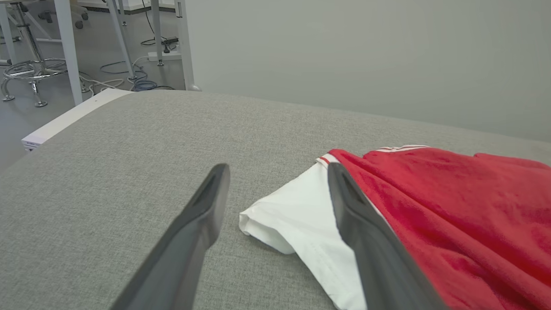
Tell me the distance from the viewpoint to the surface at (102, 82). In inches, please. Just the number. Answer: 49.8
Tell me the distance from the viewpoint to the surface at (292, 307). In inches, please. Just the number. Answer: 6.7
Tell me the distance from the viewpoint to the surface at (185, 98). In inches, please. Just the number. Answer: 16.3
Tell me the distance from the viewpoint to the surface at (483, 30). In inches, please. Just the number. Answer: 19.5
